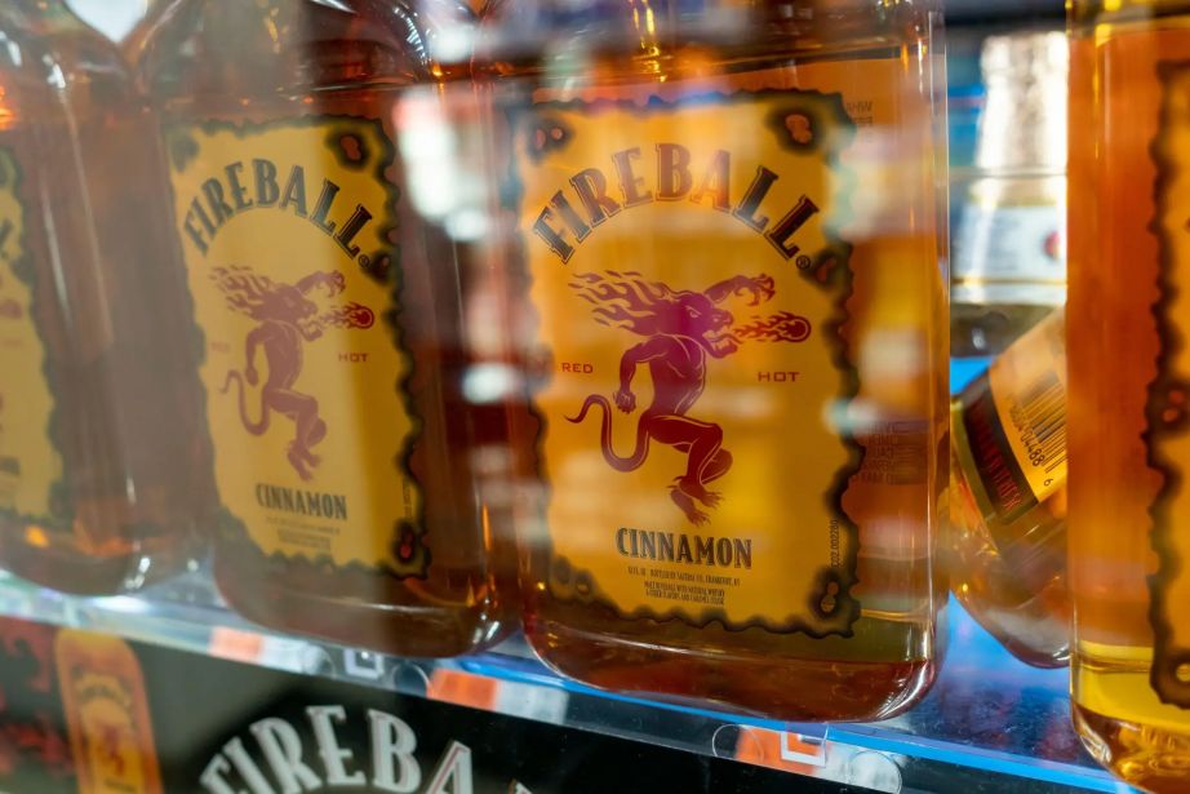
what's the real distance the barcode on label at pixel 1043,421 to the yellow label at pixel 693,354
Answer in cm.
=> 5.2 cm
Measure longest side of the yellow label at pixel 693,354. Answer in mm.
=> 75 mm
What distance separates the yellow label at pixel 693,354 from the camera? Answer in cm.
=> 25.2 cm
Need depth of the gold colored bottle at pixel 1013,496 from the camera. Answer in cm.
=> 25.5 cm
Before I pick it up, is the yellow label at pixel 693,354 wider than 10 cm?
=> nope
